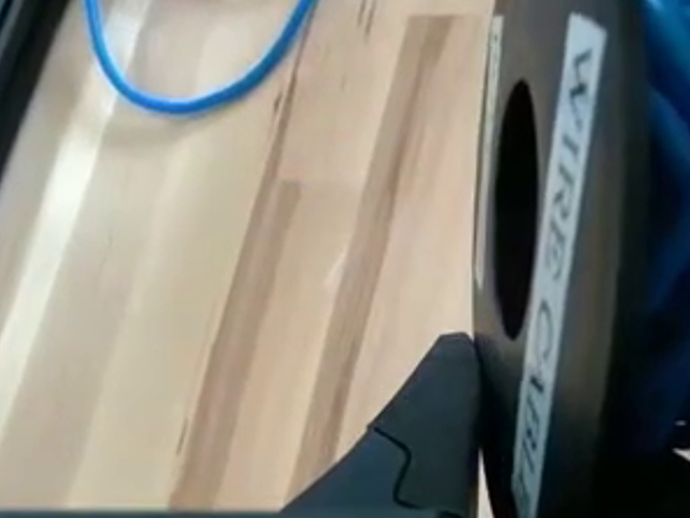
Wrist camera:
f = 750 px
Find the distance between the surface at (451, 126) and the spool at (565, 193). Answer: ~7.8 inches.
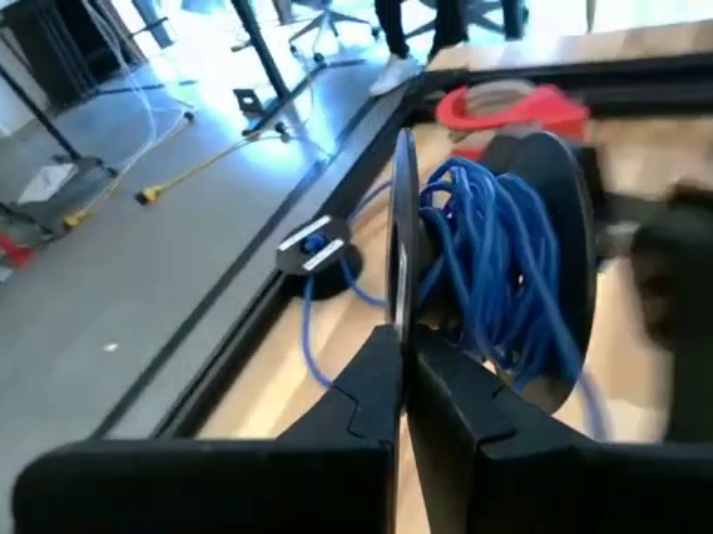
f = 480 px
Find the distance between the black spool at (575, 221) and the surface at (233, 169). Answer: ~107.7 inches.
